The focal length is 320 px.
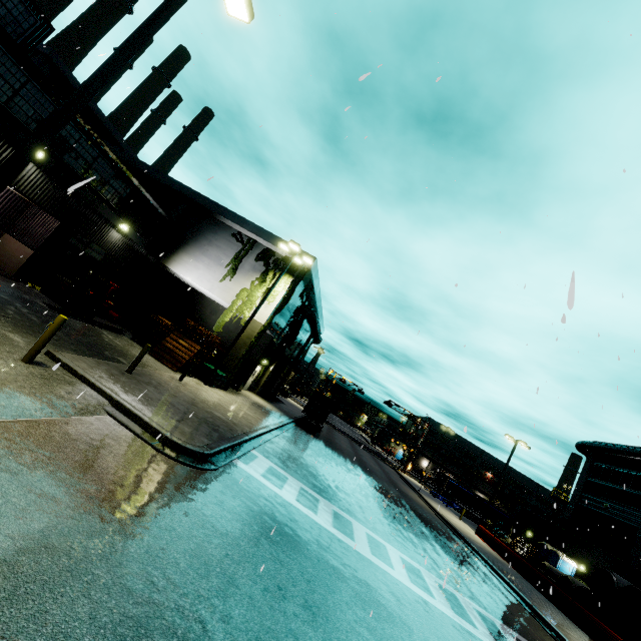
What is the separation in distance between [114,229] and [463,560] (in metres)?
27.1

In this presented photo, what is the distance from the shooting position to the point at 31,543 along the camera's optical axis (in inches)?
147

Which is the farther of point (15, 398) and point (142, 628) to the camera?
point (15, 398)

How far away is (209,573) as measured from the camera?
5.01m

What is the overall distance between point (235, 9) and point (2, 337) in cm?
1018

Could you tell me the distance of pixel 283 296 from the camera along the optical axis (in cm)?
2175

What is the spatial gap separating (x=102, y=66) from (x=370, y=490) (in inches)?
880

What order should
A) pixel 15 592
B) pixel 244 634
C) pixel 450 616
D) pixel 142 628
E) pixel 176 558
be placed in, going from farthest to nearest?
pixel 450 616 → pixel 176 558 → pixel 244 634 → pixel 142 628 → pixel 15 592

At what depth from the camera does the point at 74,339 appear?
12102mm

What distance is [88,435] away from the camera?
6656 mm

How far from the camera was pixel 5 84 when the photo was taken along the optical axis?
468 inches

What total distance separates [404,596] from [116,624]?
7.83 m

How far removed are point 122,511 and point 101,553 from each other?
102cm

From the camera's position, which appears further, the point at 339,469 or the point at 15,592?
the point at 339,469

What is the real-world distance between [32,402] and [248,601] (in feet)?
18.1

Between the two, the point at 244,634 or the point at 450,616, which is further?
the point at 450,616

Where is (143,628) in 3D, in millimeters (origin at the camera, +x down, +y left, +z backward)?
(3451, 1981, -3592)

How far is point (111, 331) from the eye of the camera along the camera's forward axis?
17.3 metres

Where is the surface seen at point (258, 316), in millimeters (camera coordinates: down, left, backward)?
(-234, 4111, -21391)

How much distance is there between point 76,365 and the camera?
9125mm

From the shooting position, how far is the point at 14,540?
12.0 ft

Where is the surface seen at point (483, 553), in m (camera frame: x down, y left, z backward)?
(15.98, -11.17, -22.00)

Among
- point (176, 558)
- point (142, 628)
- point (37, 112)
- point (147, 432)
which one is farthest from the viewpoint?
point (37, 112)
